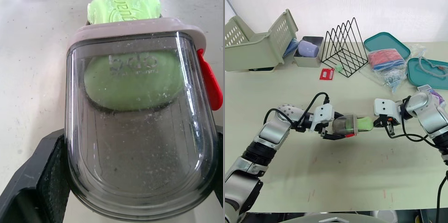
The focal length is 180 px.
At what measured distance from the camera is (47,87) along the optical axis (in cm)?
15.7

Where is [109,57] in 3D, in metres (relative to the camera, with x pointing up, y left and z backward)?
(0.026, 0.001, -0.087)

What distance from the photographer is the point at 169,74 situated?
8.1 cm

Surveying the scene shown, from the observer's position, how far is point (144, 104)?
8.1 cm

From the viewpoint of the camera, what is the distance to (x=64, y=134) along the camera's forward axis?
84 millimetres

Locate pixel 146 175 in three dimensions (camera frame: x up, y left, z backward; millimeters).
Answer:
(-26, -14, -72)

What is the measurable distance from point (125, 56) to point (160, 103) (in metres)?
0.028

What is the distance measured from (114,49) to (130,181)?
6.0 centimetres

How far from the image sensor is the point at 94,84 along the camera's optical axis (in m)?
0.085

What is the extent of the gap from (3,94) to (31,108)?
3.3 centimetres

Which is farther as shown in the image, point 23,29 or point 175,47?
point 23,29

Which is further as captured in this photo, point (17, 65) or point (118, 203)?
point (17, 65)

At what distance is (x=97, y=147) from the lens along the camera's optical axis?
2.99 inches

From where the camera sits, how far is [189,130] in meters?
0.073

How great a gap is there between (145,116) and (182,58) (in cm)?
3.2

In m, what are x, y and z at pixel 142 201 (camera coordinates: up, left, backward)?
(-0.035, -0.012, -0.069)

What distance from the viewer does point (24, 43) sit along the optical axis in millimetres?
192

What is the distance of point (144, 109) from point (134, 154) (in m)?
0.020

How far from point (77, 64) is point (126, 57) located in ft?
0.079

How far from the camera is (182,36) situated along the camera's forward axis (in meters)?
0.087

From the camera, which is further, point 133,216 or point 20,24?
point 20,24
